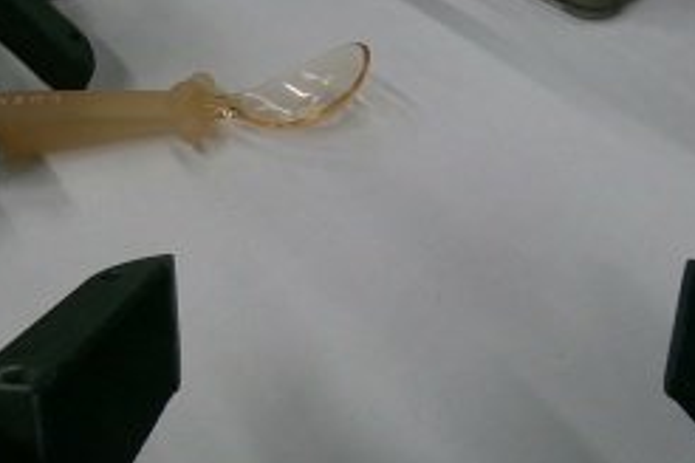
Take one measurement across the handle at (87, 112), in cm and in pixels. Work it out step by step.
Physical size ~ 1.6 cm
Endpoints: (85, 91), (90, 144)
Size in pixels = sqrt((90 - 85)**2 + (144 - 91)**2) = 53 px
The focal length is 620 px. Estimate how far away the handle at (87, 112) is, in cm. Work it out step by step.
Depth = focal length * physical size / size in pixels = 620 * 1.6 / 53 = 18.7 cm
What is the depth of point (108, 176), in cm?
18.2
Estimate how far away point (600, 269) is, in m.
0.14
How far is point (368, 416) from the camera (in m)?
0.13
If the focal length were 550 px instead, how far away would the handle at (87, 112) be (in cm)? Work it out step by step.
Depth = focal length * physical size / size in pixels = 550 * 1.6 / 53 = 16.6 cm
